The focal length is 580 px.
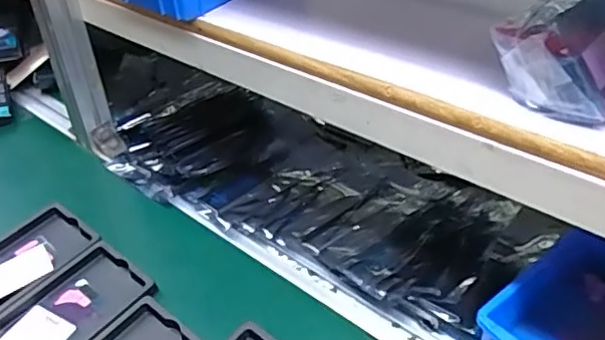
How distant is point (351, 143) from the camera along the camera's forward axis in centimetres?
72.3

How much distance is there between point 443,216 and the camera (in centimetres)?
56.8

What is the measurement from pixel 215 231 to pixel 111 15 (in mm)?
262

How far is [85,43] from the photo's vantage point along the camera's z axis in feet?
2.219

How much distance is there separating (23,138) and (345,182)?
17.86 inches

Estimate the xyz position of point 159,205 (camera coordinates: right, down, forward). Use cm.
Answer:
(-16.6, 4.0, 66.2)

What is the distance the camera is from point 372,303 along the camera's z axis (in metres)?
0.549

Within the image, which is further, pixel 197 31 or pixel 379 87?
pixel 197 31

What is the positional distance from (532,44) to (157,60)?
0.632 m

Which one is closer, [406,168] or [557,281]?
[557,281]

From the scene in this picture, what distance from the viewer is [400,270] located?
0.551 m

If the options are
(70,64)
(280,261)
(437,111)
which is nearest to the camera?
(437,111)

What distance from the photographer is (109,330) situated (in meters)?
0.525

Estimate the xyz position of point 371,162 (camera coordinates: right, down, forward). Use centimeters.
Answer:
(7.8, -1.0, 68.6)

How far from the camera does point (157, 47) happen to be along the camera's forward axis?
591 millimetres

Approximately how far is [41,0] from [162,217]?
0.285m

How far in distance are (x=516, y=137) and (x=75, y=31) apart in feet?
1.706

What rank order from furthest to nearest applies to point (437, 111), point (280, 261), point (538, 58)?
point (280, 261)
point (437, 111)
point (538, 58)

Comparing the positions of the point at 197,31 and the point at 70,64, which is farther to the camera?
the point at 70,64

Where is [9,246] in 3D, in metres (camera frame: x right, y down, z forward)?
(-0.319, 0.083, 0.615)

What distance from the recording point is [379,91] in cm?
42.3

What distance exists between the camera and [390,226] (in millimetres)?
579

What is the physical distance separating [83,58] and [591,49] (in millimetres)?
555
